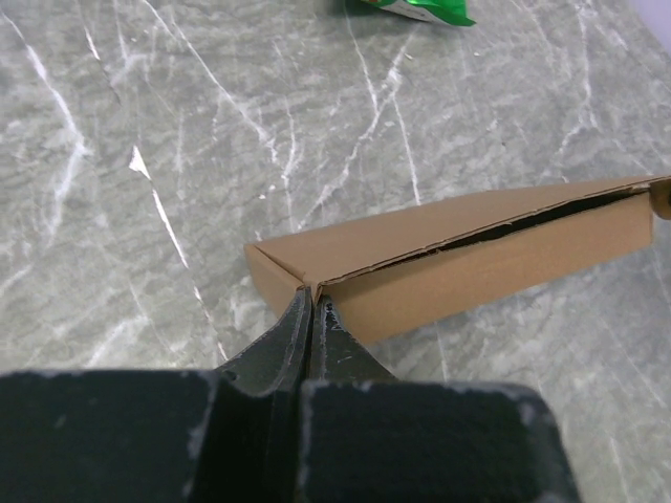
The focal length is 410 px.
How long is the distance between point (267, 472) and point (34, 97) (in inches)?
13.34

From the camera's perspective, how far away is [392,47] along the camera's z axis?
1.264 ft

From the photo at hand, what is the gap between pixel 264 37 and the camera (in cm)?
35.5

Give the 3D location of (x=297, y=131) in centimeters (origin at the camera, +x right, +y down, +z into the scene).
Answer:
(-3.0, -9.9, 33.0)

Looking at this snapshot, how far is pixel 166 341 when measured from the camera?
0.845ft

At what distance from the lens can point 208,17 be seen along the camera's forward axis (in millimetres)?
348

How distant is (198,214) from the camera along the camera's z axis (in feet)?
0.949

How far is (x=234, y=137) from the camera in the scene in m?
0.315

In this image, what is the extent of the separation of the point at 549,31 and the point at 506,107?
0.450ft

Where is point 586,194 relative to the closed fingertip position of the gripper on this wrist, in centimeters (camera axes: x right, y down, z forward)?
(12.5, -4.6, 4.3)

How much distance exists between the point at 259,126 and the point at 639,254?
35.6 centimetres

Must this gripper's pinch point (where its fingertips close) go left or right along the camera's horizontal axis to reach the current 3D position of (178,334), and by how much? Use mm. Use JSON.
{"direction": "left", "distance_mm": 93}

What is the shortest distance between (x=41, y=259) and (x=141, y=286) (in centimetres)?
6.3

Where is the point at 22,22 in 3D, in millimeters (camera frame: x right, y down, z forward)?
(-235, -175, 307)

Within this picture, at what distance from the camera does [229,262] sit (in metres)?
0.283

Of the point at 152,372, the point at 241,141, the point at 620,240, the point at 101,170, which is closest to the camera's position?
the point at 152,372

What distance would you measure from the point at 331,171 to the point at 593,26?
390 millimetres

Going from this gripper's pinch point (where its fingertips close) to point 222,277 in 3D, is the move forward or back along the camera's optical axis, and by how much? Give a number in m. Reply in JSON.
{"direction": "forward", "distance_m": 0.129}

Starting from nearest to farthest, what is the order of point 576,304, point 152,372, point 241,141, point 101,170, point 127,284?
point 152,372 < point 127,284 < point 101,170 < point 241,141 < point 576,304

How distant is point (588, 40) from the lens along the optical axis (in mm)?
460

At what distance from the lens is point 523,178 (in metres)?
0.369

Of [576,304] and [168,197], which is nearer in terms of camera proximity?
[168,197]

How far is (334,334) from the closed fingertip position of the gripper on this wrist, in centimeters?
4.8

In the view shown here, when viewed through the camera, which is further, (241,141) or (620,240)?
(241,141)

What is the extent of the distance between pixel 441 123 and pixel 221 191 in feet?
0.672

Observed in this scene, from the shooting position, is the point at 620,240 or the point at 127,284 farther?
the point at 127,284

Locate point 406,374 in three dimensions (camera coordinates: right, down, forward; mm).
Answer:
(50, 84, 285)
